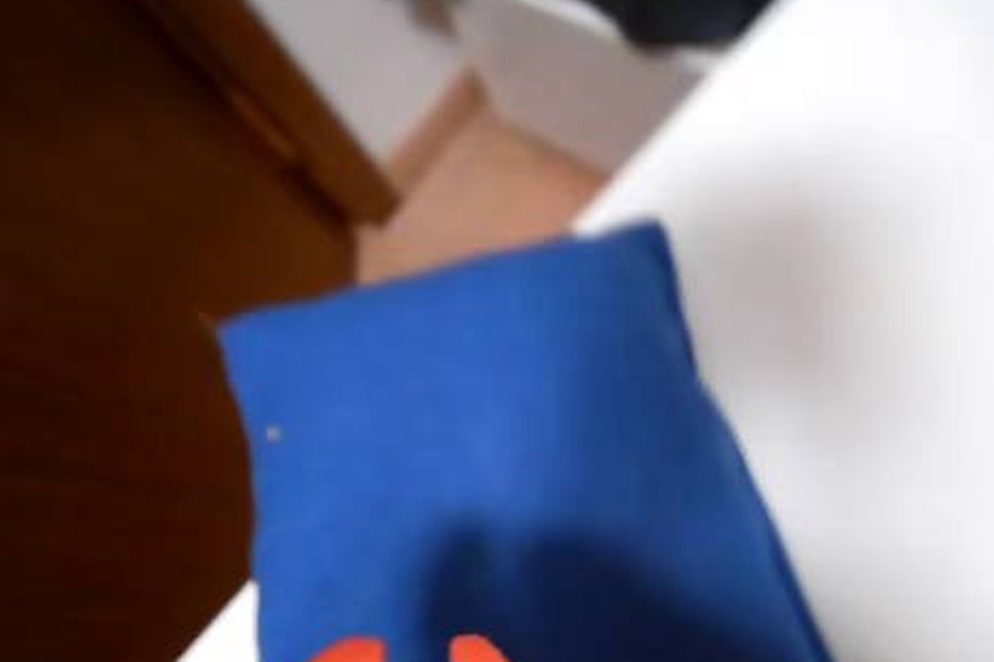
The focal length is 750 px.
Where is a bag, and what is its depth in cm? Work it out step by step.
Location: (514, 494)
Opposite edges: (260, 599), (759, 500)
Span in pixels = sqrt((759 - 260)^2 + (599 - 500)^2) = 509 px
Physical span: about 9.3 cm
Depth = focal length * physical span / span in pixels = 750 * 9.3 / 509 = 13.7 cm
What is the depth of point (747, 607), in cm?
11.8
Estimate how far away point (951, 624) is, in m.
0.111
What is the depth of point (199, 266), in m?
0.618
